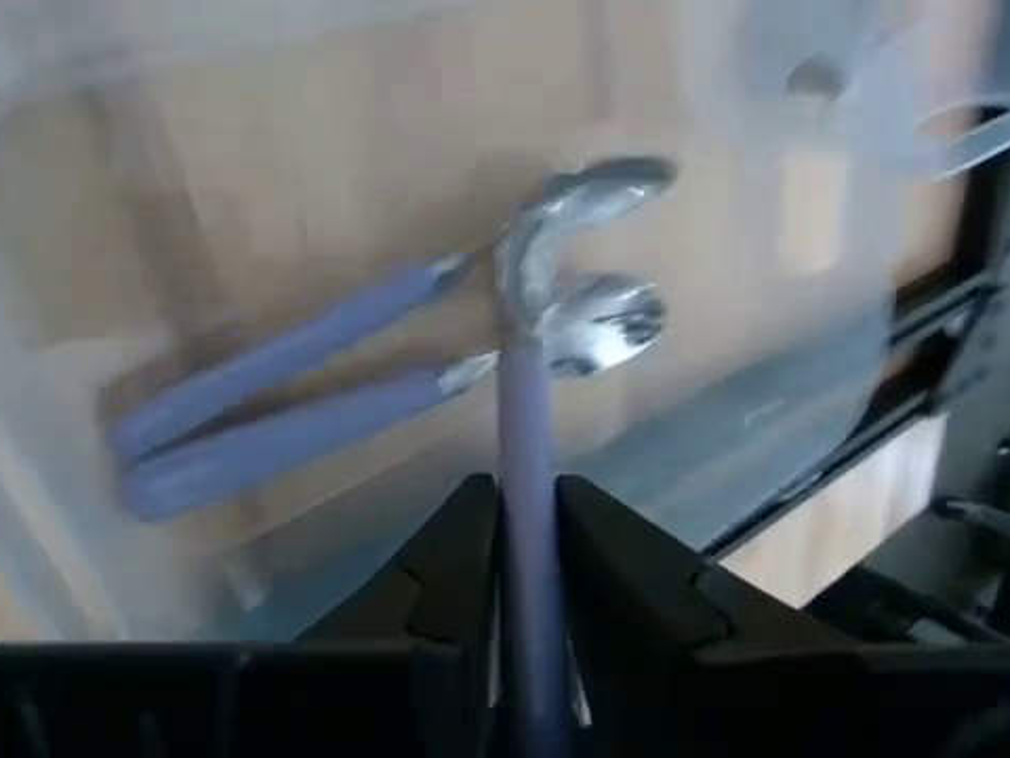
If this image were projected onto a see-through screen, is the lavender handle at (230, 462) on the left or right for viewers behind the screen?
Right.
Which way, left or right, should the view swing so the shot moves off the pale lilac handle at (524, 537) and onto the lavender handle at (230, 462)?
Left.
